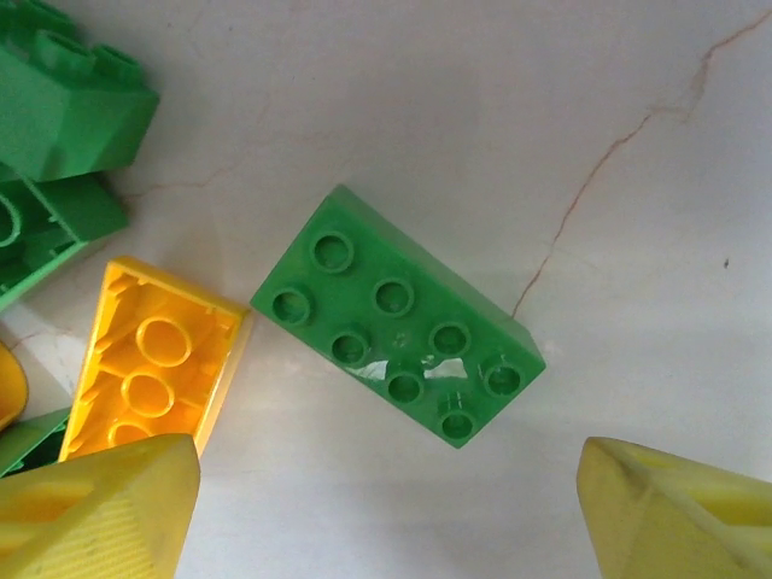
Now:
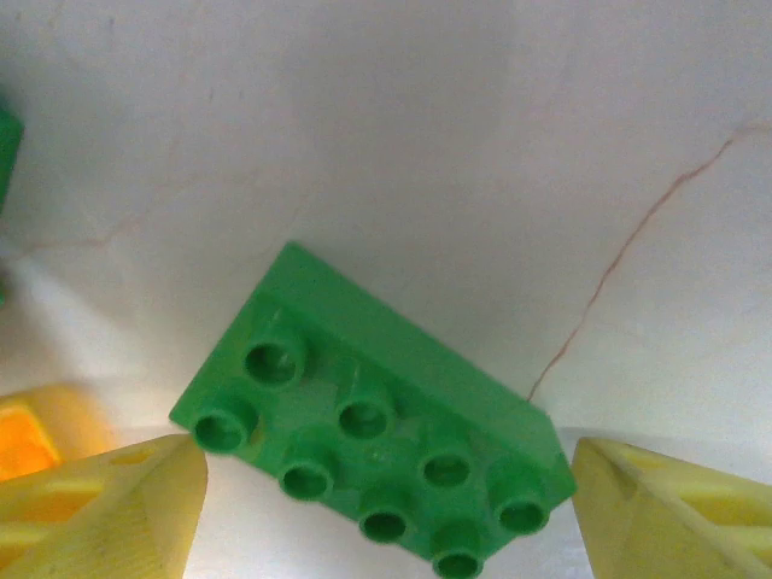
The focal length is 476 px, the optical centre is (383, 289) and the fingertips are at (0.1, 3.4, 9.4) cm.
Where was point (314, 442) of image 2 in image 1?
[354, 322]
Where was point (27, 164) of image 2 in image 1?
[156, 125]
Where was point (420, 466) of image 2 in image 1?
[431, 336]
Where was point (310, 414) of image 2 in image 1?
[352, 301]
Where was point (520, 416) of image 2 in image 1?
[505, 321]
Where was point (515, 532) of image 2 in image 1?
[501, 395]
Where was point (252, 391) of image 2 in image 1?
[314, 278]
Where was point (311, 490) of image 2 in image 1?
[350, 359]
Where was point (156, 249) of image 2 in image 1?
[242, 188]
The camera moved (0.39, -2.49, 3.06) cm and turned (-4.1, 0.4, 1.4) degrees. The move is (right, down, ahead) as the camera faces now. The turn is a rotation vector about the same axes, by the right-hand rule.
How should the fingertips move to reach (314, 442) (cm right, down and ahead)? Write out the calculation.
Match in image 1: (354, 322)
Lens distortion: small
With the camera's turn undone = (354, 322) rotated by (4.1, -0.4, -1.4) degrees = (351, 289)
Shift in y = 289 − 442 = -153 px
Pixels from centre = 289 − 289 = 0 px
Depth = (focal length × move down − pixels from centre × move ahead) / shift = (476 × (-2.49) − 0 × 3.06) / (-153) = (-1185.24 − 0) / (-153) = -1185.24 / (-153) = 7.7 cm
Right of the camera = (x − centre x) × depth / focal length = (314 − 383) × 7.7 / 476 = -1.1 cm
Down from the camera = (y − centre y) × depth / focal length = (442 − 289) × 7.7 / 476 = 2.5 cm
From the fingertips = (right, down, depth) − fingertips = (-1.1, 2.5, 7.7) − (0.1, 3.4, 9.4) = (-1.2, -0.9, -1.7) cm
Between the fingers? maybe
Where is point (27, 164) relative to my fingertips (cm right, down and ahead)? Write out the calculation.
Match in image 1: (156, 125)
Lens distortion: small
With the camera's turn undone = (156, 125) rotated by (4.1, -0.4, -1.4) degrees = (141, 91)
Shift in x = 141 − 27 = 114 px
Pixels from centre = 141 − 383 = -242 px
Depth = (focal length × move right − pixels from centre × move ahead) / shift = (476 × 0.39 − (-242) × 3.06) / 114 = (185.64 − (-740.52)) / 114 = 926.16 / 114 = 8.1 cm
Right of the camera = (x − centre x) × depth / focal length = (27 − 383) × 8.1 / 476 = -6.1 cm
Down from the camera = (y − centre y) × depth / focal length = (164 − 289) × 8.1 / 476 = -2.1 cm
From the fingertips = (right, down, depth) − fingertips = (-6.1, -2.1, 8.1) − (0.1, 3.4, 9.4) = (-6.2, -5.5, -1.3) cm
Between the fingers? no
